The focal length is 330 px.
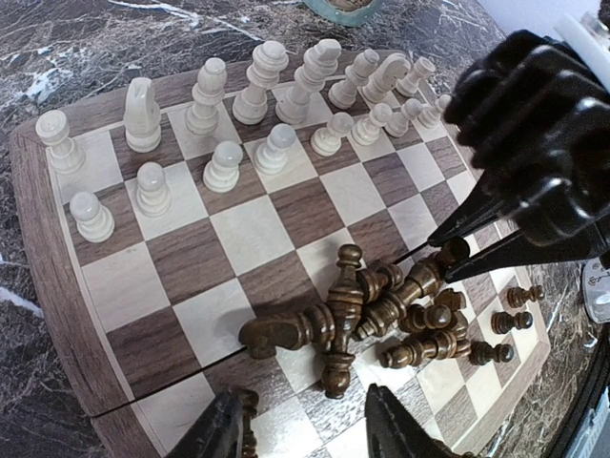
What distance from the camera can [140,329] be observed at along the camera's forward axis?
118 millimetres

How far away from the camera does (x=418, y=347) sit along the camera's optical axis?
0.472 ft

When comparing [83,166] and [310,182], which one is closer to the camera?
[83,166]

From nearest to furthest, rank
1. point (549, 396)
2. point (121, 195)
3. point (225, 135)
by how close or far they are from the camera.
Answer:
point (121, 195)
point (225, 135)
point (549, 396)

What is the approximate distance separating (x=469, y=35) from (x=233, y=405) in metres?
0.516

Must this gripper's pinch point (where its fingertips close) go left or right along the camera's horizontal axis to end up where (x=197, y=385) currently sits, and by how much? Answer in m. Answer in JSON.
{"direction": "left", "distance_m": 0.043}

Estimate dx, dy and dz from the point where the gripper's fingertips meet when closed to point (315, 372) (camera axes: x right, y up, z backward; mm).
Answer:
(6, -10, -45)

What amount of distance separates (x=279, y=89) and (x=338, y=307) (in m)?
0.125

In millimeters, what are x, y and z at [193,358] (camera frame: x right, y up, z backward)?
(-42, -52, -122)

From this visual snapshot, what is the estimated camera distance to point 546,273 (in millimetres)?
271

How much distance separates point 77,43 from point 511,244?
278 mm

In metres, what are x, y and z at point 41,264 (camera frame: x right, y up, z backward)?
(-0.108, -0.014, -0.109)

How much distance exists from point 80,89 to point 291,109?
13.4 centimetres

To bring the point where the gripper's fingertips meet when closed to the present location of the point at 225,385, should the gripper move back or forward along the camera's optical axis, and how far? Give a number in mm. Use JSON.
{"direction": "forward", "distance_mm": 30}

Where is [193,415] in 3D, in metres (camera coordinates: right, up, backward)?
(-0.042, -0.075, -0.114)

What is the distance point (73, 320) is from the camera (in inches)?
4.26

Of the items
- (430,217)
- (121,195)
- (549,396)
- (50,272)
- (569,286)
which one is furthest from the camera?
(569,286)

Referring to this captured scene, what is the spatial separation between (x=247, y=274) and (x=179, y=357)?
0.151 ft

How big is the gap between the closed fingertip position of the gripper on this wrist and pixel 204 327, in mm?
55

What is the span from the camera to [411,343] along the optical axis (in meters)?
0.148

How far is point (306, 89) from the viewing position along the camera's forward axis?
5.80 inches

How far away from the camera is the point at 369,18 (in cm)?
26.7

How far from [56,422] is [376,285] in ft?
0.557

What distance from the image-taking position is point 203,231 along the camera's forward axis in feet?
0.457

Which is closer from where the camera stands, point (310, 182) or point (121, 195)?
point (121, 195)

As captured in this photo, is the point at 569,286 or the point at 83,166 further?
the point at 569,286

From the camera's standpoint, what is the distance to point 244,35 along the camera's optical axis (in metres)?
0.216
